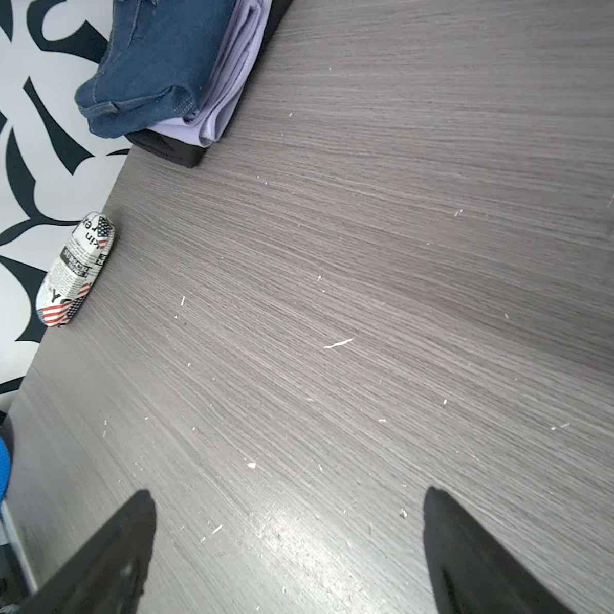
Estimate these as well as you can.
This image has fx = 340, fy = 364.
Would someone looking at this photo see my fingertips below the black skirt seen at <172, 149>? yes
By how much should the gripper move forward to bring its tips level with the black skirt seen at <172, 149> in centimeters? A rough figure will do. 39
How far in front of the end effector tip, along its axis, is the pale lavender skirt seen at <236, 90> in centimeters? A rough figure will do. 38
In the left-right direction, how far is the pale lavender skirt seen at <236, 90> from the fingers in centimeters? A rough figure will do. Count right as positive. -6
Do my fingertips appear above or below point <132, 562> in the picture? above
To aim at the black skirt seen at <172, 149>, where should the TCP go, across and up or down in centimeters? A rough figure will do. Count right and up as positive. [-14, +6]
